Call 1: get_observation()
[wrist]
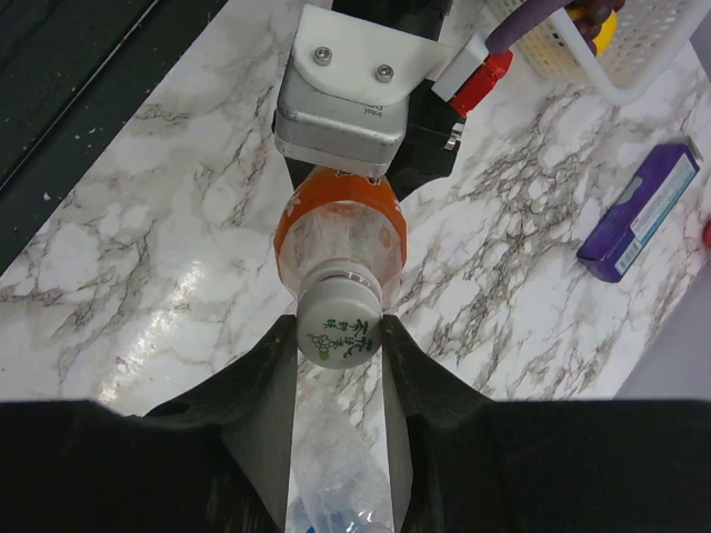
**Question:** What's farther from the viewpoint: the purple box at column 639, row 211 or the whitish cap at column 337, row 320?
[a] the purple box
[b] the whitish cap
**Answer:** a

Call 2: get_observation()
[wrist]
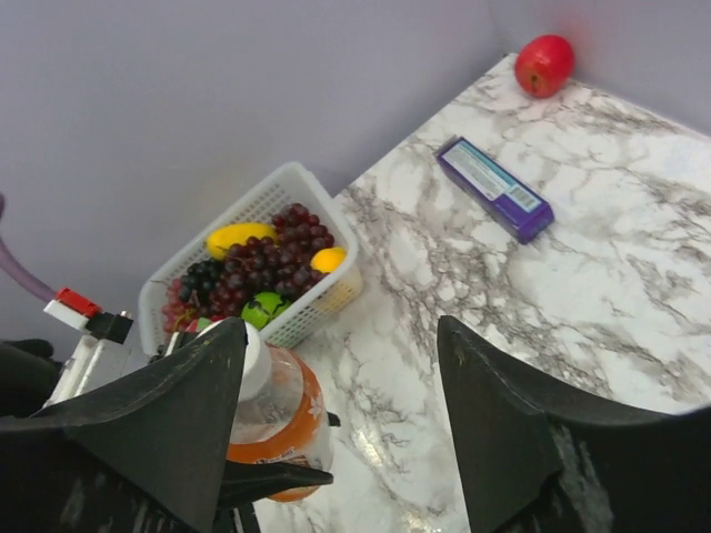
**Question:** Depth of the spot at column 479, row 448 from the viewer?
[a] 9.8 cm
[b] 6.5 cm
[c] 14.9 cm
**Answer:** a

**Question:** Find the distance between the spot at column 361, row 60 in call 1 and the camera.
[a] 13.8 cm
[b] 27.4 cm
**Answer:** a

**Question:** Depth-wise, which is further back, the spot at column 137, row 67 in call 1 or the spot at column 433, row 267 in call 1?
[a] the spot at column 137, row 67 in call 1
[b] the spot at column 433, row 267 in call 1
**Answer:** b

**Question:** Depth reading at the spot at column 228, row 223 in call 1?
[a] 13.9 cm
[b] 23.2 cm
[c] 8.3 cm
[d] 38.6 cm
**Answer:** d

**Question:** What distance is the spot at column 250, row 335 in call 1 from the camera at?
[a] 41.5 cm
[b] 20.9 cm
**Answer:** a

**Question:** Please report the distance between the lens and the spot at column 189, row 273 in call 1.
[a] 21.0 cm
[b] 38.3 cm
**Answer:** b

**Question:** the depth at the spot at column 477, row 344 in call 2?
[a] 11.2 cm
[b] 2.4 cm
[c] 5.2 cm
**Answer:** a

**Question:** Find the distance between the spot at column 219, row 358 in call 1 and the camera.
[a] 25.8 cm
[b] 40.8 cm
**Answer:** b

